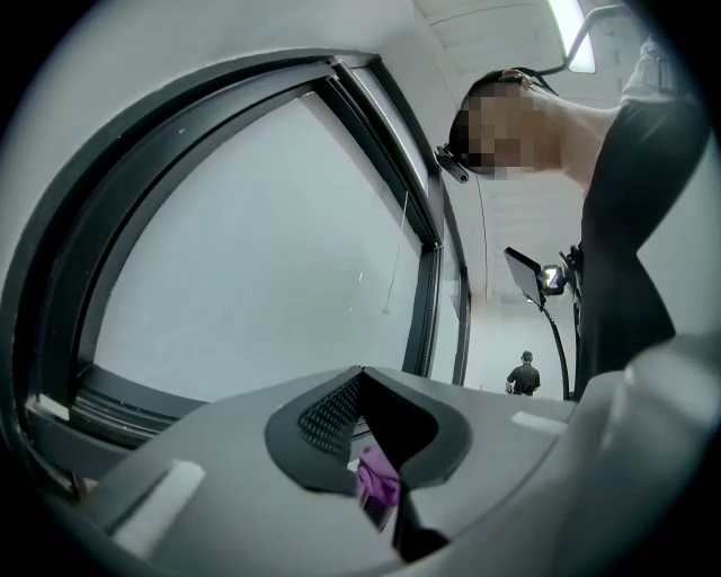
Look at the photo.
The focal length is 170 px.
Which one is less deep in the scene, the point at 331,271 or the point at 477,280?
point at 331,271
depth from camera for the point at 288,191
Use cm.
28.8
The point at 437,362: less than 200cm from camera? (Y/N)
Y
